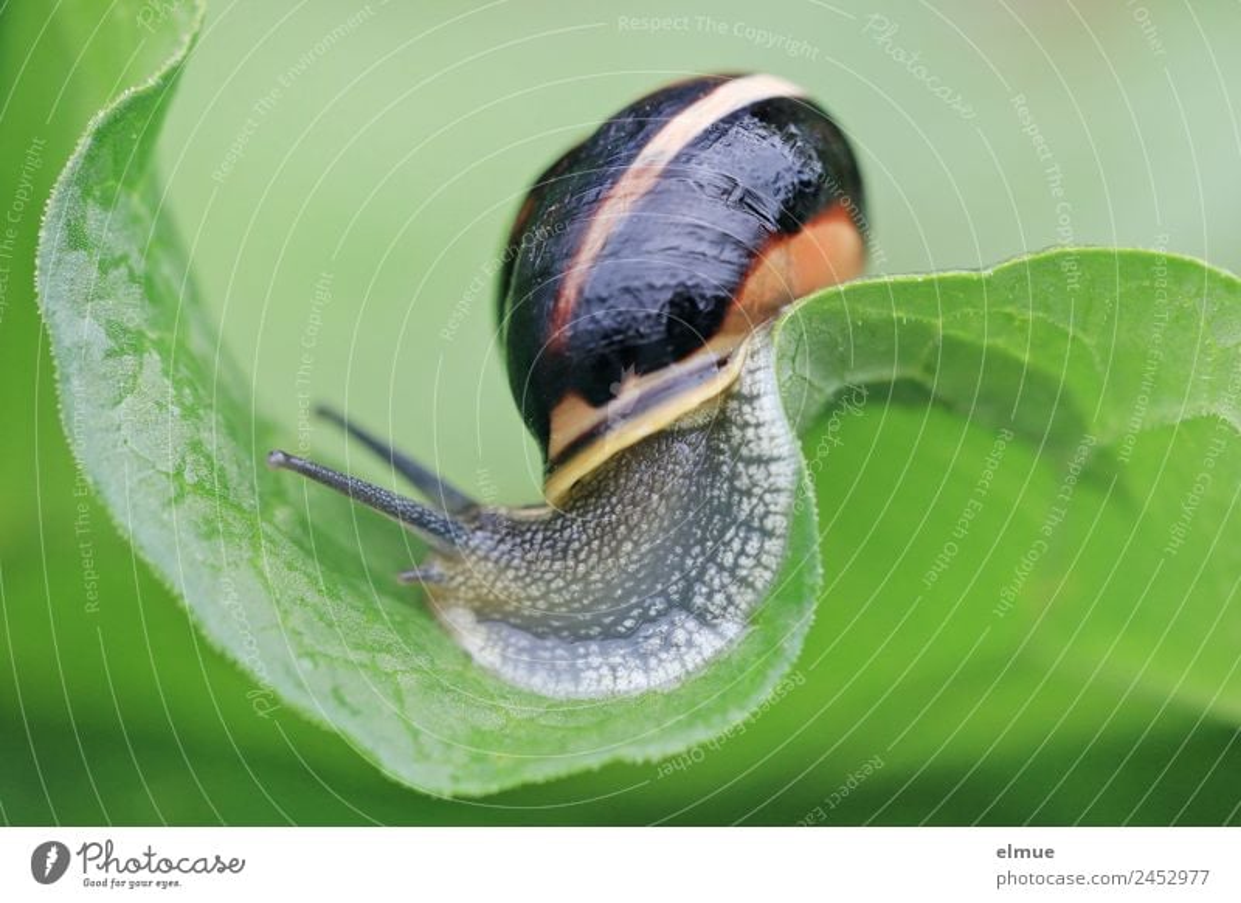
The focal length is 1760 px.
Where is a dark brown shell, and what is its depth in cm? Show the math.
Position in the image: (667, 258)
Endpoints: (525, 419), (813, 103)
Apparent size = √((813 - 525)² + (419 - 103)²) = 428 px
True size ≈ 2.2 cm
Depth = focal length · true size / apparent size = 1760 · 2.2 / 428 = 9.0 cm
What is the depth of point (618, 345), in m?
0.087
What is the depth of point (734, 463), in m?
0.085
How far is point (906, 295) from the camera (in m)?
0.079
